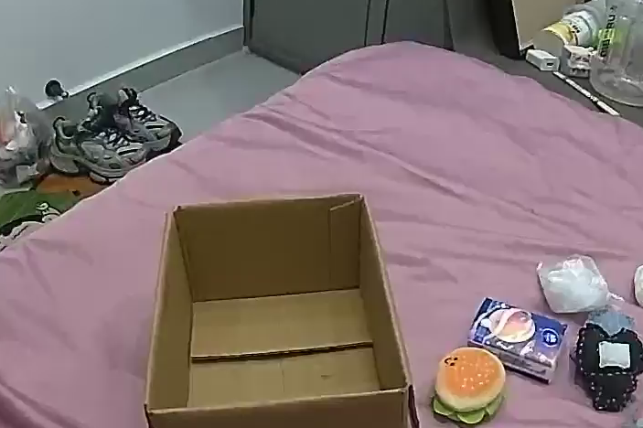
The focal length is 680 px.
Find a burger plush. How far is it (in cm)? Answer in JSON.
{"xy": [469, 385], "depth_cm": 46.7}
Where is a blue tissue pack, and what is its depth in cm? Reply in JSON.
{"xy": [517, 337], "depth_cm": 51.3}
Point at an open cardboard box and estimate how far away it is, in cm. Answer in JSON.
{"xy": [277, 342], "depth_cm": 52.7}
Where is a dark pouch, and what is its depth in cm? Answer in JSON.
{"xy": [608, 365], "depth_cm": 49.2}
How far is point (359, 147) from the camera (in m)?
0.730
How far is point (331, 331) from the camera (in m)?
0.535
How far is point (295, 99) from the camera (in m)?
0.807
